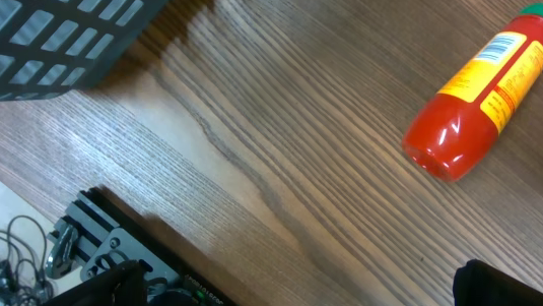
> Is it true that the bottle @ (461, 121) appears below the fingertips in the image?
no
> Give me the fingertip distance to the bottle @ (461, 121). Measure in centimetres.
20.6
